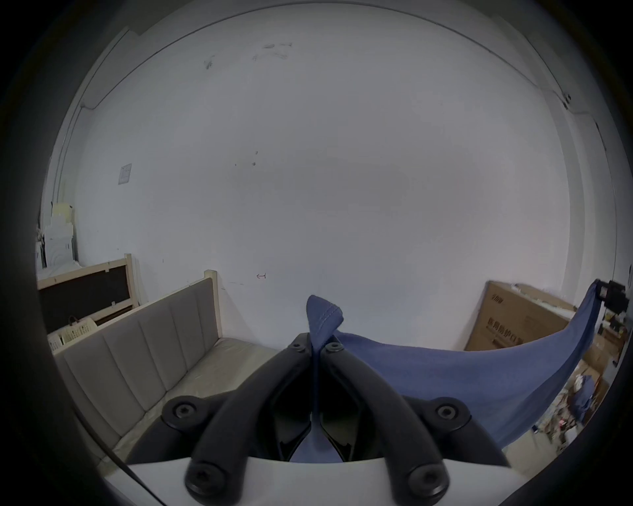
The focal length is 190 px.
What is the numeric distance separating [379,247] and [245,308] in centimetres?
74.2

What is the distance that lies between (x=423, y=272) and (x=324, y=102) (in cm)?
96.9

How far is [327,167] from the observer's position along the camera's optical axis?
0.781 m

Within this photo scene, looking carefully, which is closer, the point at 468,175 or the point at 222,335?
the point at 468,175

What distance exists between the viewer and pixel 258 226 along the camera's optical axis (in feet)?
2.791

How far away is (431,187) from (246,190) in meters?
0.883

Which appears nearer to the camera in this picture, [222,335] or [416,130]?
[416,130]

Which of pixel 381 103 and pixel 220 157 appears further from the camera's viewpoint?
pixel 220 157

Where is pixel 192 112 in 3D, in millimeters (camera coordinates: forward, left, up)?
(785, 790, 901)

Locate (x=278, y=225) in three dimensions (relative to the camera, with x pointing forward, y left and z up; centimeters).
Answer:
(84.1, 17.6, 12.9)

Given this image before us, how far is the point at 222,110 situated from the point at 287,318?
4.004 feet

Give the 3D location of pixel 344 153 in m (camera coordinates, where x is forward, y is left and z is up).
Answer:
(0.763, -0.126, 0.456)

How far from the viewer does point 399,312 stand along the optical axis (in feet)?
2.769

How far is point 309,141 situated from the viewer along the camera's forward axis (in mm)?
769

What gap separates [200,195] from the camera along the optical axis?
856mm

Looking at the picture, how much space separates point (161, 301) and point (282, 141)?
868 mm

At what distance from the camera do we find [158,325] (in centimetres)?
48.0

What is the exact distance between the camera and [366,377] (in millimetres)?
63

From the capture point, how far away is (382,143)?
29.01 inches

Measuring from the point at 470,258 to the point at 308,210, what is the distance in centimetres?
87.0

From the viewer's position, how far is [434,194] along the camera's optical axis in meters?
0.746
